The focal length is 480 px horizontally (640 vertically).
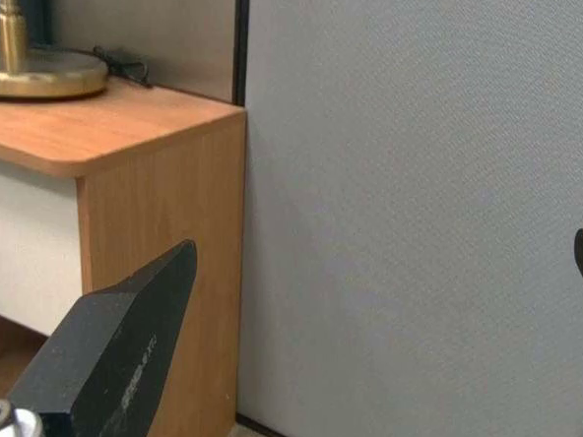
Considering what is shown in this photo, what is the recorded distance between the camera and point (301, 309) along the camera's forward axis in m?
0.746

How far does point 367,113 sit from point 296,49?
0.118 meters

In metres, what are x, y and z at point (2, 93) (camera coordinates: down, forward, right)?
(-0.105, 0.582, -0.323)

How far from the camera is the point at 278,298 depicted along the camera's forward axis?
762 mm

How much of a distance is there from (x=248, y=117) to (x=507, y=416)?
19.30 inches

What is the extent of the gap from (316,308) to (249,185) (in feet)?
0.569

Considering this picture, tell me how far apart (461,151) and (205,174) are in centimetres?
32.8

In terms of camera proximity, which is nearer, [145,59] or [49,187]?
[49,187]

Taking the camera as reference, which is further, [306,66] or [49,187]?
[306,66]

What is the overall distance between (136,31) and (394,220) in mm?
441

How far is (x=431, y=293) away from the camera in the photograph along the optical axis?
0.645 metres

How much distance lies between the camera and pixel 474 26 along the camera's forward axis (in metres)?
0.554

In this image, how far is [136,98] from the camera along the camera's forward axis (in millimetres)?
668

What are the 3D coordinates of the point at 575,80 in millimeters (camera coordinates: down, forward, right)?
(-120, 516, 326)

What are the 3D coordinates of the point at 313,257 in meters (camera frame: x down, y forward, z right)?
(0.044, 0.716, 0.035)

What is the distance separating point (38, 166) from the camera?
461 mm

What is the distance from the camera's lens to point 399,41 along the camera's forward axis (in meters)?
0.597

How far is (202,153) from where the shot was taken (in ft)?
2.018

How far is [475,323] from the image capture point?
0.626 meters

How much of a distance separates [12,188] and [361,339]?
46.0 cm

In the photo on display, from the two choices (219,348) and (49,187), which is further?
(219,348)
